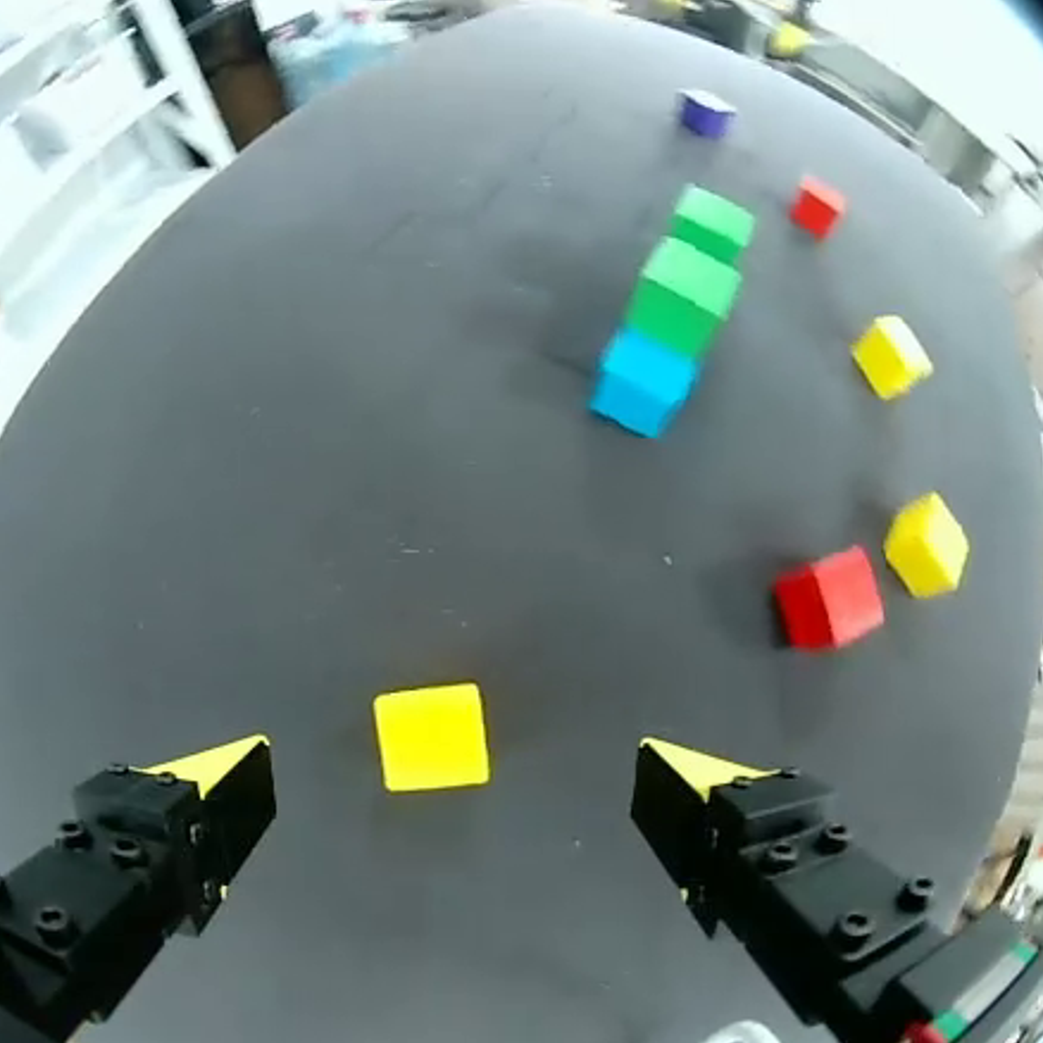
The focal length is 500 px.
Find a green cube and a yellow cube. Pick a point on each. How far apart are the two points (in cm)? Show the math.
Green cube: at (684, 291), depth ~ 13.9 cm
Yellow cube: at (432, 732), depth ~ 14.5 cm
Difference across the image ~ 16.6 cm
Depth difference = 14.5 - 13.9 = 0.6 cm
Distance = sqrt(difference across the image**2 + depth difference**2) = sqrt(16.6**2 + 0.6**2) = 16.6 cm
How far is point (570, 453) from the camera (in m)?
0.19
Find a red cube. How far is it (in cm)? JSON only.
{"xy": [827, 598], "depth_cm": 14.4}
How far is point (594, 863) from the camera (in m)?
0.16
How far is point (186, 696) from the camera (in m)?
0.18
